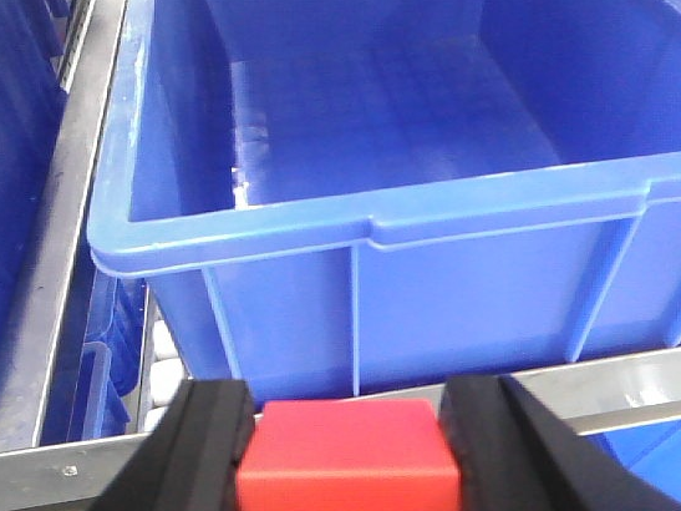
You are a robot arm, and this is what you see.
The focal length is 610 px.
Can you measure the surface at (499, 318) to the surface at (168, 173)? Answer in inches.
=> roughly 8.2 in
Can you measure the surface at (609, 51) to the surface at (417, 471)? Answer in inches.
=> roughly 17.5 in
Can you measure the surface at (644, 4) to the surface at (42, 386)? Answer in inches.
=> roughly 18.0 in
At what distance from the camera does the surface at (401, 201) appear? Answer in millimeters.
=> roughly 260 mm
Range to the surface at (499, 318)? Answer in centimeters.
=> roughly 34.0 cm
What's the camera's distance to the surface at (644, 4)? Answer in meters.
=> roughly 0.408 m
